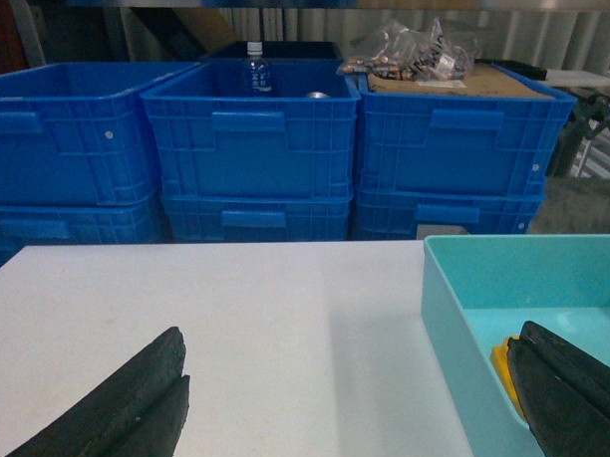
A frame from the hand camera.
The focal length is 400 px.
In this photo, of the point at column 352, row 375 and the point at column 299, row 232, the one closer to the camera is the point at column 352, row 375.
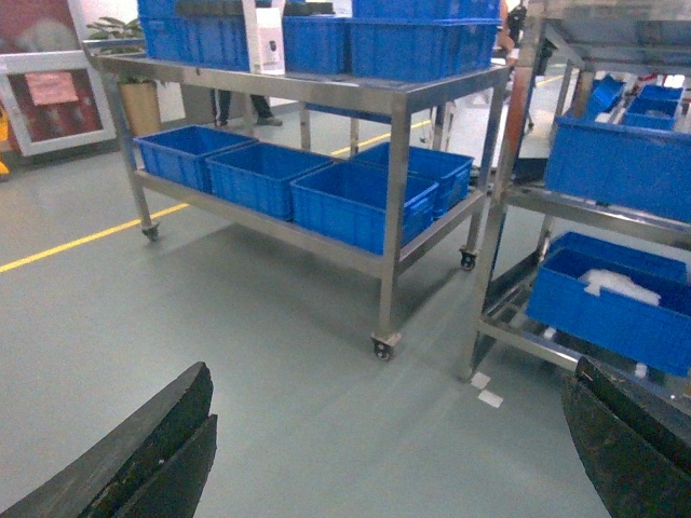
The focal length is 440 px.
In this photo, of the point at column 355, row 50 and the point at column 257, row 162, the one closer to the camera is the point at column 355, row 50.
